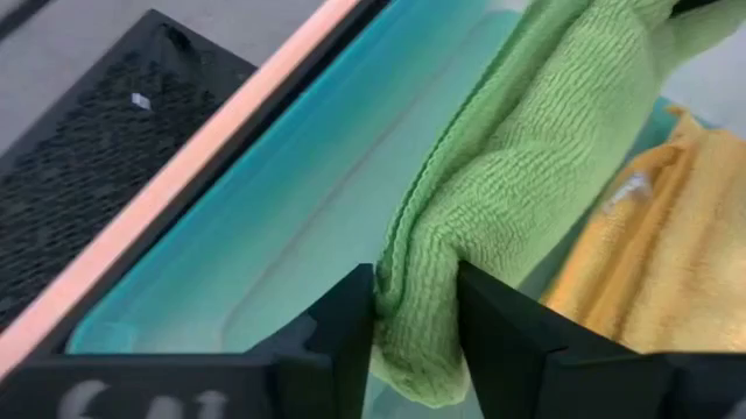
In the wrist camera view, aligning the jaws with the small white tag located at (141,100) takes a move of 27.7 cm to the left and 3.1 cm up.
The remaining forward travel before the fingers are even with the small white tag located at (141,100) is 34.4 cm.
